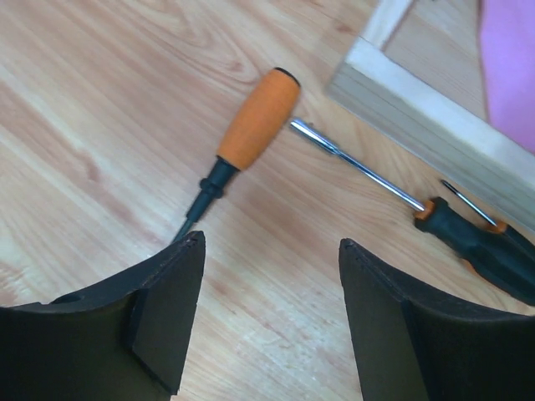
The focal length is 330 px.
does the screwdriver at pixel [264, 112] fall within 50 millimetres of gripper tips No
